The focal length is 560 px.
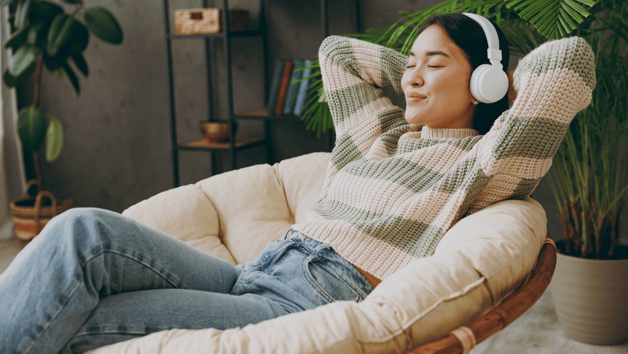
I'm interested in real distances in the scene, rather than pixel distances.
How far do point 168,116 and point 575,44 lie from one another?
2.36 metres

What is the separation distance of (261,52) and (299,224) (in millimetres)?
1602

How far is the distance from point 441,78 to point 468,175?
9.6 inches

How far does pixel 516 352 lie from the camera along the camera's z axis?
179cm

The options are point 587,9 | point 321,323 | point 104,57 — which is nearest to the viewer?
point 321,323

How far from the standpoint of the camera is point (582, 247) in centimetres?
179

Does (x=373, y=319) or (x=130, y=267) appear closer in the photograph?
(x=373, y=319)

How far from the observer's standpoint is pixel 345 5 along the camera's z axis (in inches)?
99.4

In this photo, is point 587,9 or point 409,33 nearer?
point 587,9

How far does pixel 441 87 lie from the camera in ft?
4.04

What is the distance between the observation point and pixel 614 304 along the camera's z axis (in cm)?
174

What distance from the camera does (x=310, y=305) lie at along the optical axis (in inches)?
42.5

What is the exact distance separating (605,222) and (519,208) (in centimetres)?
82

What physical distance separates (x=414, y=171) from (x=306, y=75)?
1312mm

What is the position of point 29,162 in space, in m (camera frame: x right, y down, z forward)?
(-1.65, -0.08, 3.22)

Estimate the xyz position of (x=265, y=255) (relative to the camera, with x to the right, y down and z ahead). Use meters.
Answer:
(-0.11, 0.17, 1.21)

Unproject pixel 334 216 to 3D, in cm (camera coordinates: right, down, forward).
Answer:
(5, 9, 126)

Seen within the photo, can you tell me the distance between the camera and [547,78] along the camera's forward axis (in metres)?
1.03

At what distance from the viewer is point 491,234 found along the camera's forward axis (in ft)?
3.27

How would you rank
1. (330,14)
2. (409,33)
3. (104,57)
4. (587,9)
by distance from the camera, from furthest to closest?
(104,57), (330,14), (409,33), (587,9)

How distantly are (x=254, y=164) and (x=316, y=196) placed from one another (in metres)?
1.27

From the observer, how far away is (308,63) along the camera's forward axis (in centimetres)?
232

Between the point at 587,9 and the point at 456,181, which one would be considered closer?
the point at 456,181
